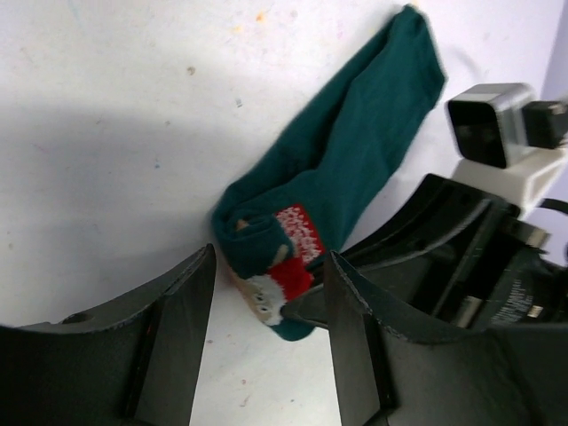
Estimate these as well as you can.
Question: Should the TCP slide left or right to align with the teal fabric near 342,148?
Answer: Right

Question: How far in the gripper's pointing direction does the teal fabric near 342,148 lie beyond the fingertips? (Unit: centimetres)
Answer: 7.2 centimeters

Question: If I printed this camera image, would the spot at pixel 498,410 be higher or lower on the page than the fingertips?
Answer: Lower

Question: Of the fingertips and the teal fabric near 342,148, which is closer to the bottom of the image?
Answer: The fingertips

